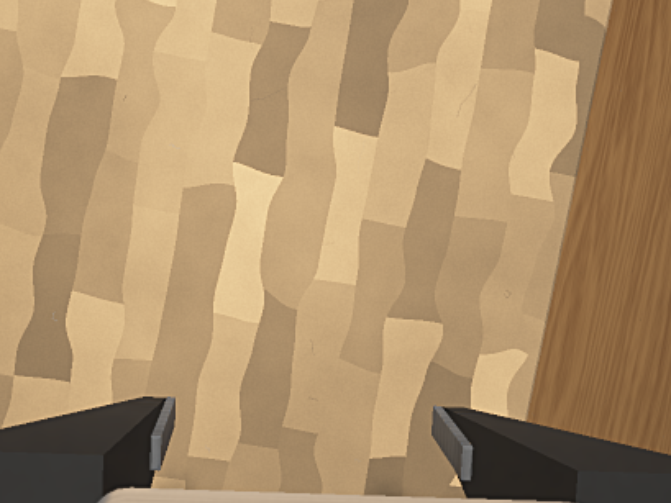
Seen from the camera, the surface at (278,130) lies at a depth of 20.6 centimeters.
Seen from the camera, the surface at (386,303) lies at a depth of 22.2 centimeters.
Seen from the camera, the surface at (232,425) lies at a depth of 22.0 centimeters.
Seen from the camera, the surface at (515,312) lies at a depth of 23.0 centimeters.
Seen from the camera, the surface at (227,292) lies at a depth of 21.2 centimeters.
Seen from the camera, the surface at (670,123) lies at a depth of 101.6 centimeters.
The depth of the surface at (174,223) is 20.5 centimeters.
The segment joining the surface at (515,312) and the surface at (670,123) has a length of 96.9 centimeters.
